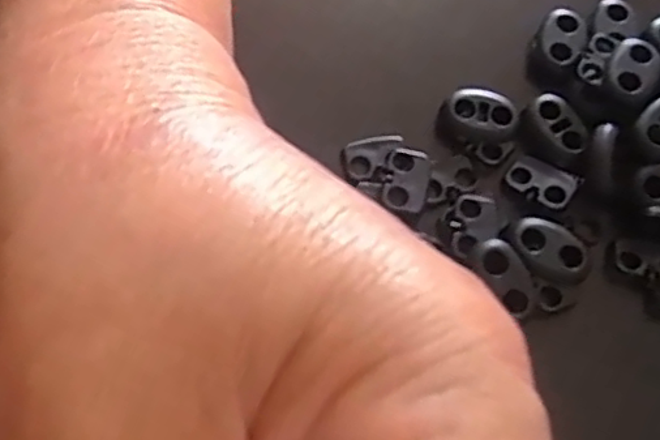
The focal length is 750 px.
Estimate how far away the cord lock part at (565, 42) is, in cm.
21.8
